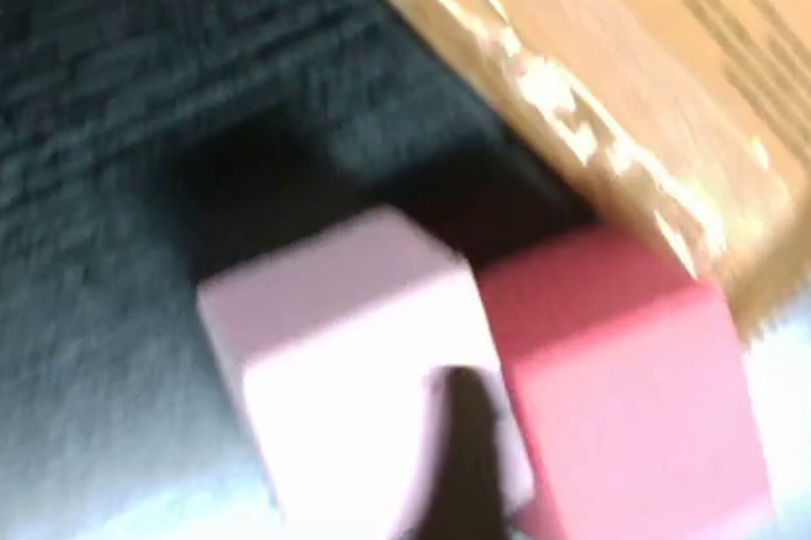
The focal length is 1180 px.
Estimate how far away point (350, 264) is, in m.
0.179
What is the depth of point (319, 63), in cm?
20.0
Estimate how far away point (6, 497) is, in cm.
19.9
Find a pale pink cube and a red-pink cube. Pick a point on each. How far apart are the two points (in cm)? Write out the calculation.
Pale pink cube: pixel (344, 358), depth ≈ 16.6 cm
Red-pink cube: pixel (625, 399), depth ≈ 17.9 cm
Offset across the image ≈ 4.4 cm
Depth offset = 17.9 − 16.6 = 1.3 cm
Straight-line distance = √(offset across the image² + depth offset²) = √(4.4² + 1.3²) = 4.6 cm
